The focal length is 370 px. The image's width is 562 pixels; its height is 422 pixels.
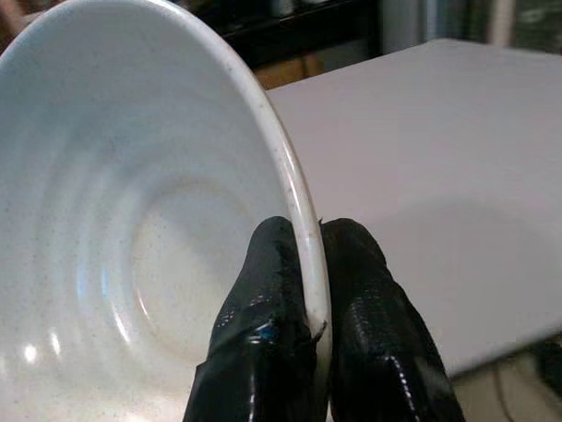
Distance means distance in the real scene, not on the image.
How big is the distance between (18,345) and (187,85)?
0.122m

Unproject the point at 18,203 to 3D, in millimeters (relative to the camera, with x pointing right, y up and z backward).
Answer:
(-102, 3, -145)

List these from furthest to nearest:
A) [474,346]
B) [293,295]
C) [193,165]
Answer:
[474,346] > [193,165] > [293,295]

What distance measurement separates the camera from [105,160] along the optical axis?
0.141m

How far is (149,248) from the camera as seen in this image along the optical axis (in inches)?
5.57

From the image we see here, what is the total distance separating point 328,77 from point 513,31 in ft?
2.028

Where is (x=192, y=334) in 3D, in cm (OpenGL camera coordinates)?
(-3.1, -4.3, -13.2)

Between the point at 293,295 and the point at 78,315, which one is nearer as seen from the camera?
the point at 293,295

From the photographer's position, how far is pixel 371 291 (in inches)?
2.53

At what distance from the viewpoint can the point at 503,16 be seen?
1.061 metres

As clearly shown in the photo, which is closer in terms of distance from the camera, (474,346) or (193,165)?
(193,165)

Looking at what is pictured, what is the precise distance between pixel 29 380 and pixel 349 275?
0.140m

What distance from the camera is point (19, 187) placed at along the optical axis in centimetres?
14.4

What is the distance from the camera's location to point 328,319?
63 millimetres

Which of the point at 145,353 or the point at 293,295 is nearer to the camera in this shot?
the point at 293,295

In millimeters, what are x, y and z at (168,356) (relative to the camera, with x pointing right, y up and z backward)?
(-41, -53, -136)

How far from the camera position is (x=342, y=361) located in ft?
0.196

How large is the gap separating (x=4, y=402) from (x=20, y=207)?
0.072 m

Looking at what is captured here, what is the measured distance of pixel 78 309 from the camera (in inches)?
5.83

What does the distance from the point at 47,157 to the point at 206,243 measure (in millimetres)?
73

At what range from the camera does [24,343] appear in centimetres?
14.6

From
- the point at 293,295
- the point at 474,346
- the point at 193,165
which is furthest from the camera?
the point at 474,346

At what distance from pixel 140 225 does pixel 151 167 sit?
2.4cm
